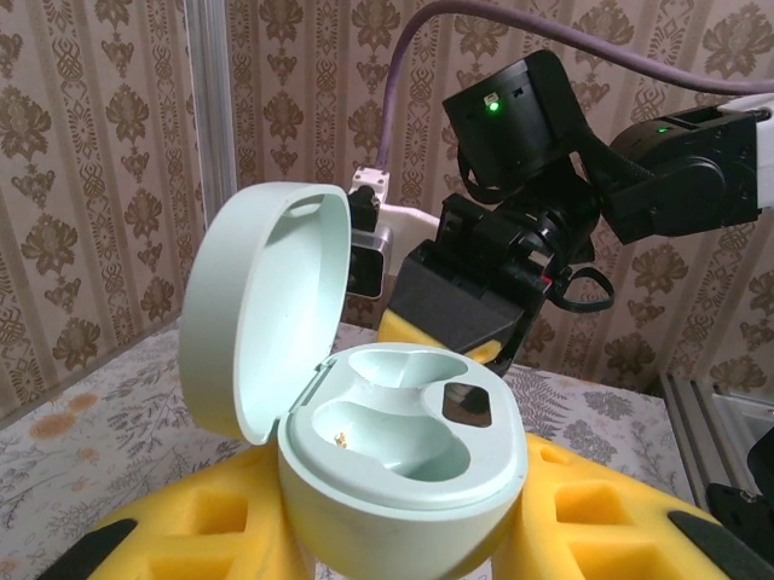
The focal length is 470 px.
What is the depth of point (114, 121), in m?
0.593
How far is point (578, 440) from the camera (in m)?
0.547
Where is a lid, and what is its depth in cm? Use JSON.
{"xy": [267, 283], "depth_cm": 8.8}
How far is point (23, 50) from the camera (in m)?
0.480
